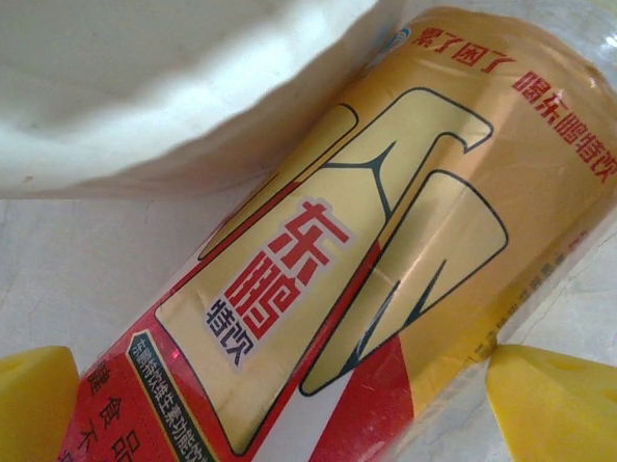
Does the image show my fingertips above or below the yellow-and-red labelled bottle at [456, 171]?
Below.
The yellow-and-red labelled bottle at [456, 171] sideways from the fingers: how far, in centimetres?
3.0 cm right.
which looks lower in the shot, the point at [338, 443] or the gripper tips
The point at [338, 443].
